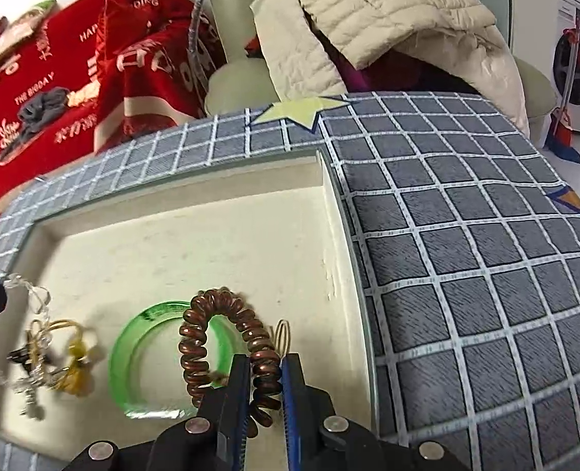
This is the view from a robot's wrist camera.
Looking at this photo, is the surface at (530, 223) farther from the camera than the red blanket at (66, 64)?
Nope
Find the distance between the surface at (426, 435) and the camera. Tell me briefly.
The surface at (426, 435) sits about 0.120 m away.
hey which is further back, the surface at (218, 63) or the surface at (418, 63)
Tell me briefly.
The surface at (218, 63) sits farther back.
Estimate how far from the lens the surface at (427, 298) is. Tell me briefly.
It's 0.171 m away.
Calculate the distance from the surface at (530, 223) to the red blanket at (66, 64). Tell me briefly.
It comes to 1.743 m.
